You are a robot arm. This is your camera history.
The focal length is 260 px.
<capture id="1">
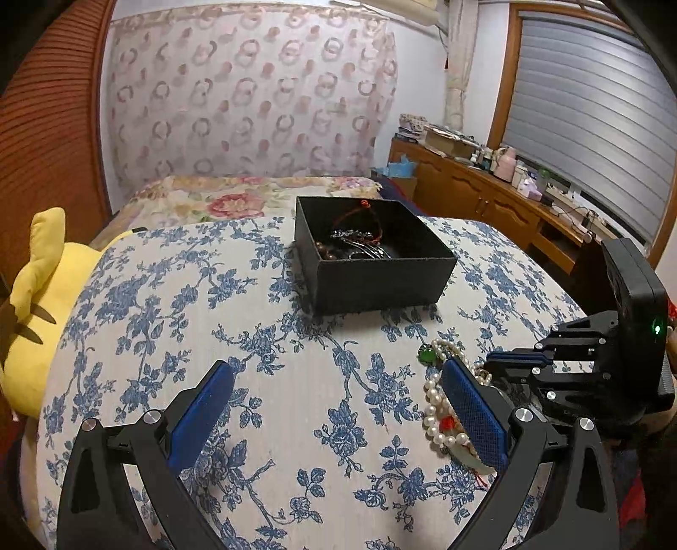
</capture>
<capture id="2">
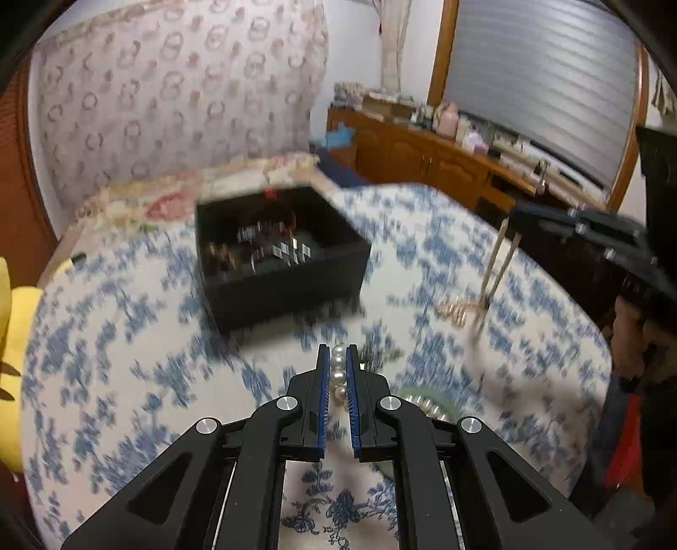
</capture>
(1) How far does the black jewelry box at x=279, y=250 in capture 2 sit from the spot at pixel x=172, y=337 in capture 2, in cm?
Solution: About 13.4 centimetres, straight-line.
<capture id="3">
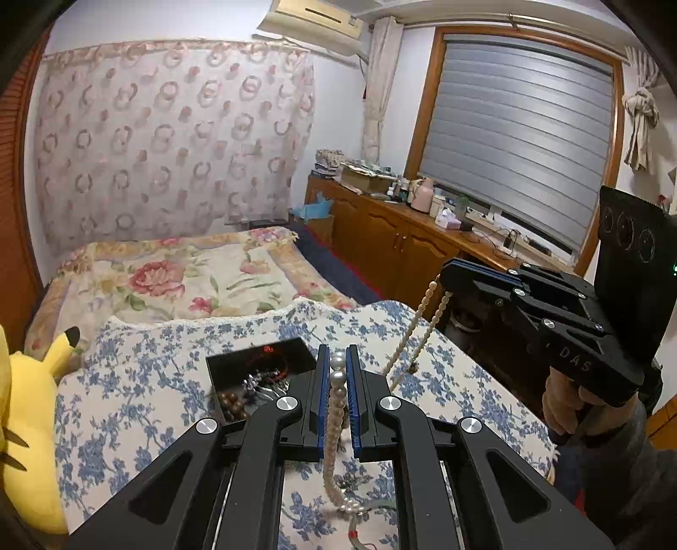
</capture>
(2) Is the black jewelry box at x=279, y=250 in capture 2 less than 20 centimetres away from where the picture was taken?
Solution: no
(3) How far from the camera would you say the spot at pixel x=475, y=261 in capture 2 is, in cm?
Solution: Depth: 30.7 centimetres.
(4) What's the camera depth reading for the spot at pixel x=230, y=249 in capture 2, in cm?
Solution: It's roughly 24.8 centimetres from the lens.
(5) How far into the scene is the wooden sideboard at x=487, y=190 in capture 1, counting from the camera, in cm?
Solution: The camera is 130.0 centimetres from the wooden sideboard at x=487, y=190 in capture 1.
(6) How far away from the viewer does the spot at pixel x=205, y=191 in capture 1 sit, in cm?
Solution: Roughly 109.3 centimetres from the viewpoint.
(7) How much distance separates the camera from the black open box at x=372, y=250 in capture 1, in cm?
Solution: That's 30.5 centimetres.
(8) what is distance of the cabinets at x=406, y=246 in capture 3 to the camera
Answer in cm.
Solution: It's 155.8 centimetres away.
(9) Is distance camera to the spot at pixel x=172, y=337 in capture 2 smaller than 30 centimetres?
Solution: yes
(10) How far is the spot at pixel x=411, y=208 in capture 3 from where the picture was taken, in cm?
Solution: 171.3 centimetres, roughly.
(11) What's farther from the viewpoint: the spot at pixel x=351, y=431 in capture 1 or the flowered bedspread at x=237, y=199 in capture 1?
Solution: It's the flowered bedspread at x=237, y=199 in capture 1.
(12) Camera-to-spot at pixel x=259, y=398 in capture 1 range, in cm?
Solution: The depth is 15.5 centimetres.
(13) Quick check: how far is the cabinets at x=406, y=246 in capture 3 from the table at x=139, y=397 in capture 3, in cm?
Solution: About 153.4 centimetres, straight-line.
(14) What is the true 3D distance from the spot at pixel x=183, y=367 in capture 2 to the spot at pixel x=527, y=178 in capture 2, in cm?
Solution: Approximately 157.3 centimetres.
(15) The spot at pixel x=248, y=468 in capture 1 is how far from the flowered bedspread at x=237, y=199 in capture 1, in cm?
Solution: I get 114.9 centimetres.
